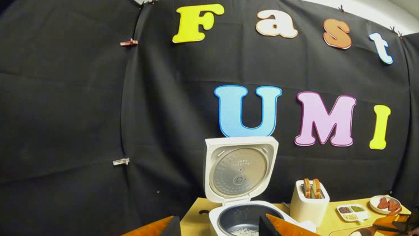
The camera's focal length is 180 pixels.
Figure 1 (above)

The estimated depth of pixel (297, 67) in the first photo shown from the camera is 82cm.
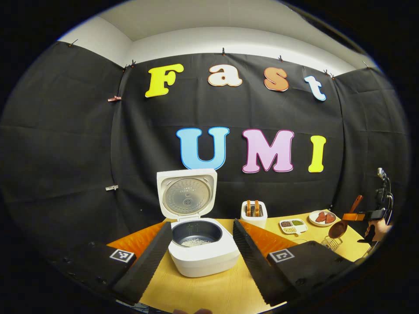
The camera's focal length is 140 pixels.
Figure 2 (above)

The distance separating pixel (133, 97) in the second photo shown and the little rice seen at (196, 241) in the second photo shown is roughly 113cm.
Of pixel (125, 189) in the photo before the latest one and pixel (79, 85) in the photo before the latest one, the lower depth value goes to pixel (79, 85) in the photo before the latest one.
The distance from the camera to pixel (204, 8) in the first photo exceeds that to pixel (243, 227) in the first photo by 37cm.
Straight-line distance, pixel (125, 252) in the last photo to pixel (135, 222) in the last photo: 111cm.
